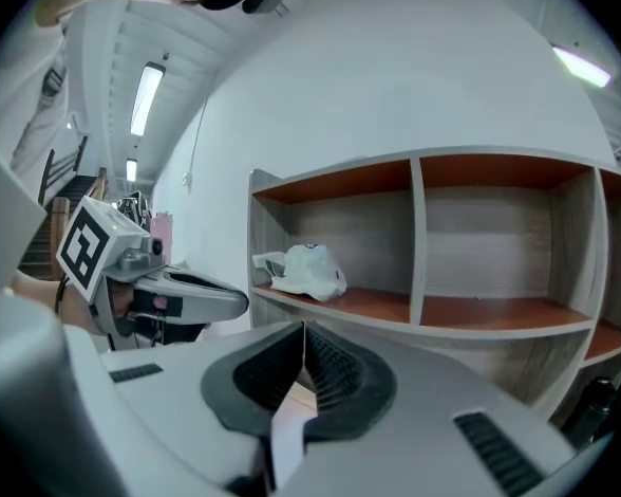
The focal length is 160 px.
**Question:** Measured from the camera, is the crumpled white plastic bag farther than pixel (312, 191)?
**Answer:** No.

